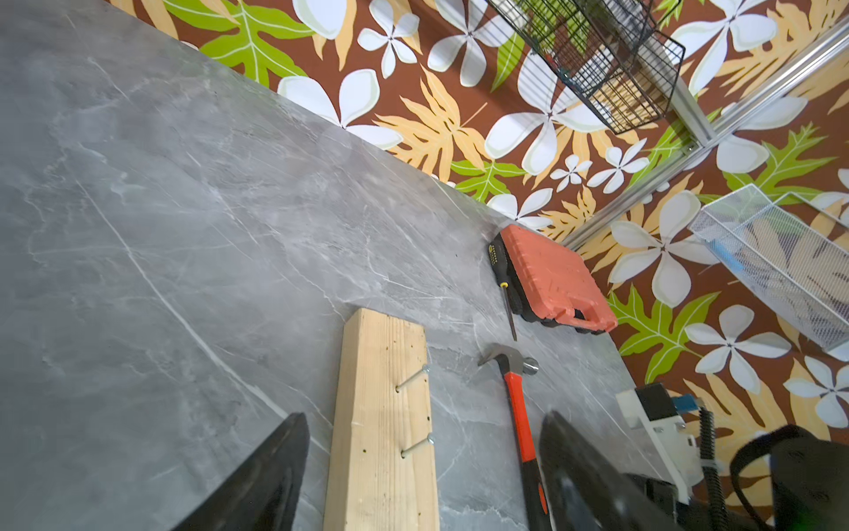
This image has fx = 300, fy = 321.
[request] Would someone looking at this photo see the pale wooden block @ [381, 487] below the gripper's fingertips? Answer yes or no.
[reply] Yes.
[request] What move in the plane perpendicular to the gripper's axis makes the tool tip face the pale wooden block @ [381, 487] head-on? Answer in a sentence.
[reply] Shift it 3.1 centimeters to the left and 15.2 centimeters down.
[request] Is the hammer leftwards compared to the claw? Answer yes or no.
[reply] no
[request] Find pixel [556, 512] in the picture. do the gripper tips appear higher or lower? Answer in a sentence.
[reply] In the picture, the gripper tips appear higher than pixel [556, 512].
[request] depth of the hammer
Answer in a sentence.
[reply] It's about 42.8 centimeters away.
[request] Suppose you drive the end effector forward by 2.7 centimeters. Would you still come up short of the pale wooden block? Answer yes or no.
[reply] yes
